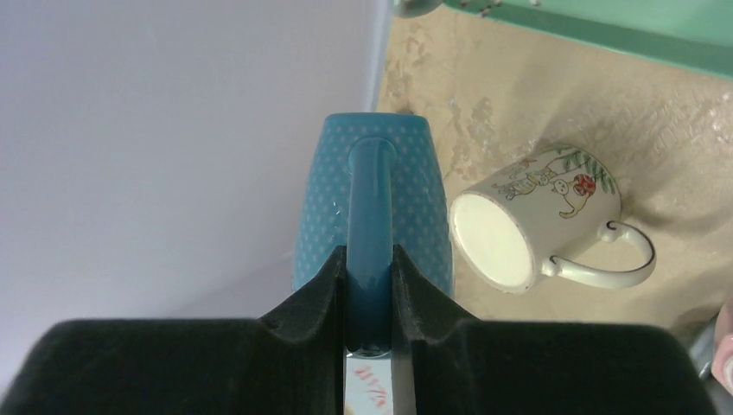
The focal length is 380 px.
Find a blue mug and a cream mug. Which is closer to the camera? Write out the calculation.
Blue mug: at (375, 194), depth ≈ 13.2 cm
Cream mug: at (530, 216), depth ≈ 28.7 cm
Depths: 13.2 < 28.7
Answer: blue mug
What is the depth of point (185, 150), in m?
0.50
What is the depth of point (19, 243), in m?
0.47
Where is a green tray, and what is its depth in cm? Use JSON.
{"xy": [675, 32], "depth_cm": 23.6}
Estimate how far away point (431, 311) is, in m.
0.08
